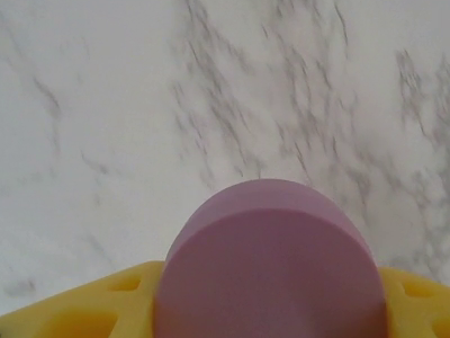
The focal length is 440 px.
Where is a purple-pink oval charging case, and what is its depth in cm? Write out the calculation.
Position in the image: (271, 328)
Opposite edges: (155, 302), (385, 302)
Size in the image = 385 − 155 = 230 px
Real size ≈ 3.8 cm
Depth = focal length × real size / size in the image = 440 × 3.8 / 230 = 7.3 cm
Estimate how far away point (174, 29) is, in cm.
21.2
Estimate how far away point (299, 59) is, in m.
0.262
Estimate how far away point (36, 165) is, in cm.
19.8
